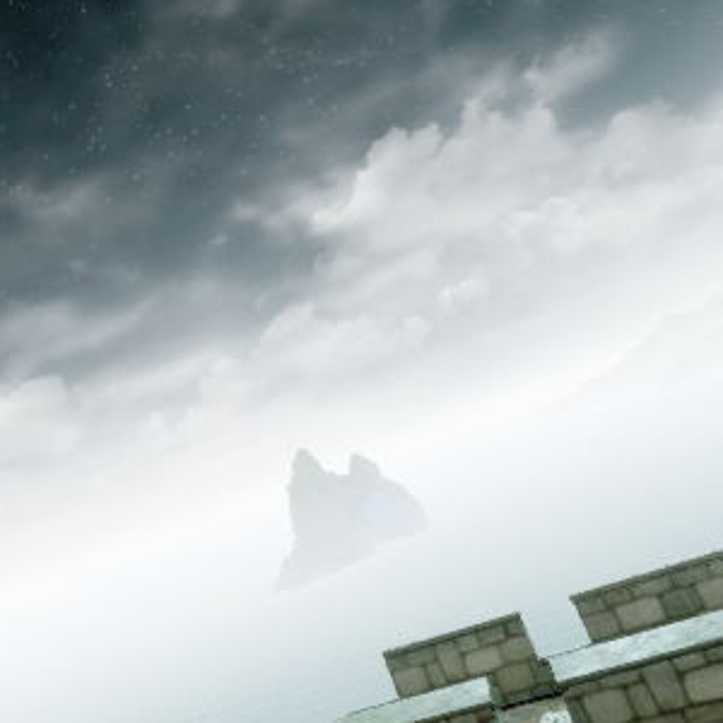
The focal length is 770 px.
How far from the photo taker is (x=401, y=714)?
10.5 meters

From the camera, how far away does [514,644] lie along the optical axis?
13459 mm

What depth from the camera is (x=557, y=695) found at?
1325cm

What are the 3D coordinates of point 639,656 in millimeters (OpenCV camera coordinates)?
(3126, 3541, 10034)

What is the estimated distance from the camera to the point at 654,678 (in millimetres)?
9971

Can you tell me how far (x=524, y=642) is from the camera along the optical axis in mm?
13461

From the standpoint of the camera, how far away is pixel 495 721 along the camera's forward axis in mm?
10144

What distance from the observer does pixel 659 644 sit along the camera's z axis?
10.2 meters

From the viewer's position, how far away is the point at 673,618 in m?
13.3

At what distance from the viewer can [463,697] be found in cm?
1038
